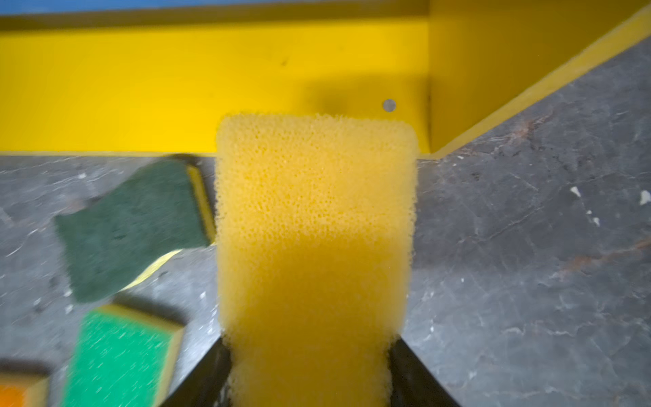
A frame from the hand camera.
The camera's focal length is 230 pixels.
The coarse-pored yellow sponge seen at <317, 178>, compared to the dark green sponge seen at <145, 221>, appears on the right side in the image.
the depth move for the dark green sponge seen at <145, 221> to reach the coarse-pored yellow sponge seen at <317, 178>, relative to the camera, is closer
